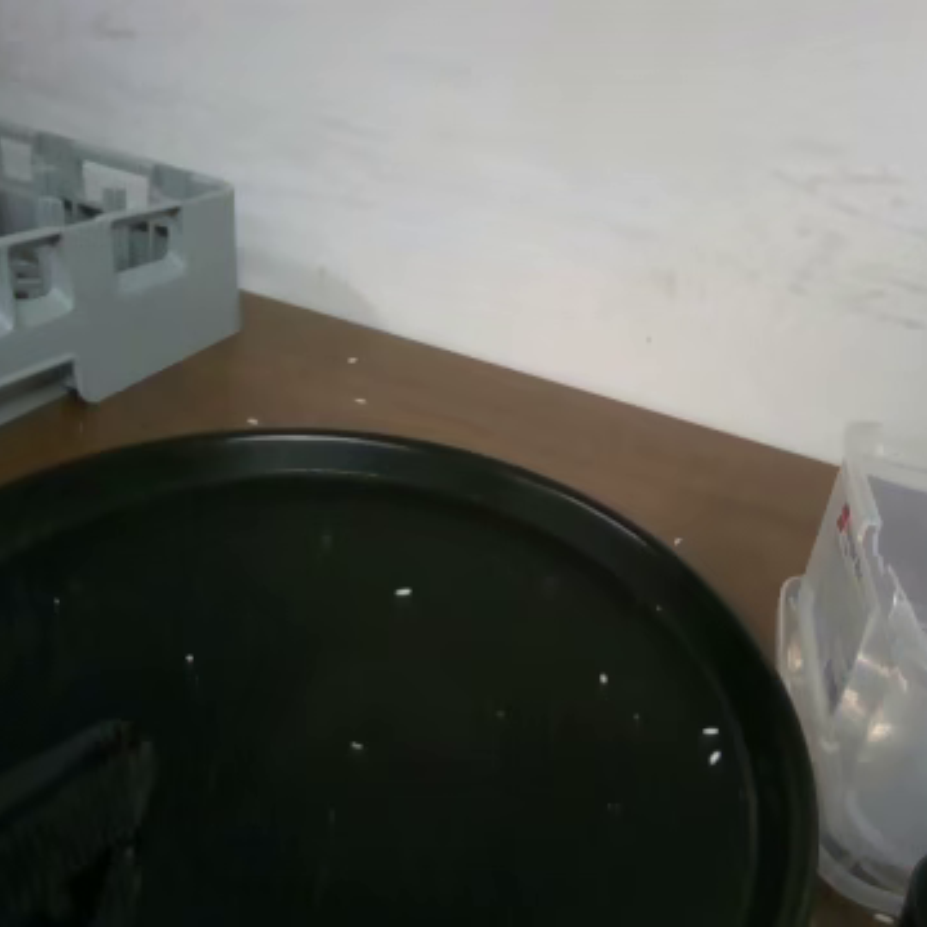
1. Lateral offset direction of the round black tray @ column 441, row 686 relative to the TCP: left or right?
left
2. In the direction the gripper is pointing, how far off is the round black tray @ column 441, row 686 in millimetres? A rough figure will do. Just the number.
196
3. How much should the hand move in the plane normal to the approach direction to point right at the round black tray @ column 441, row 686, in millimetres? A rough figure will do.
left by 43; down by 150
